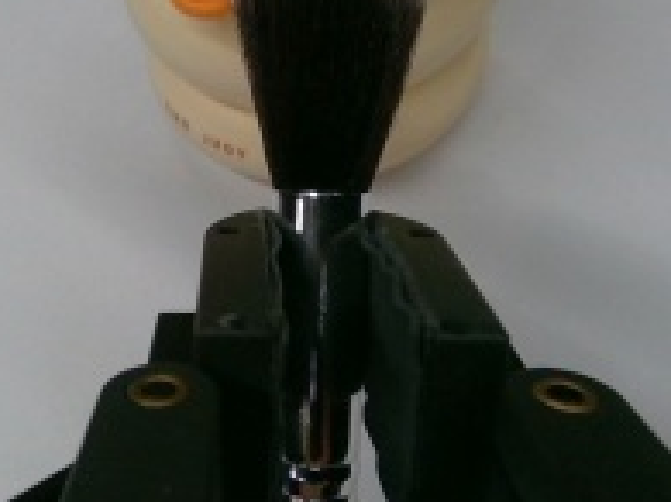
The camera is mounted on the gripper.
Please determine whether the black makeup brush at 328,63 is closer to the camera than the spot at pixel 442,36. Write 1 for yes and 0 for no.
1
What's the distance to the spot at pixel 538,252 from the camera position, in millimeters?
207 mm
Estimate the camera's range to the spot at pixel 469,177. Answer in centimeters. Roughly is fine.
22 cm
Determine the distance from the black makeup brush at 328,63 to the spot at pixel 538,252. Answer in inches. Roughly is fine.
6 in
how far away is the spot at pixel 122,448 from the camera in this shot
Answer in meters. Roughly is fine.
0.06 m
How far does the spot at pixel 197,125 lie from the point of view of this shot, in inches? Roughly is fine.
8 in
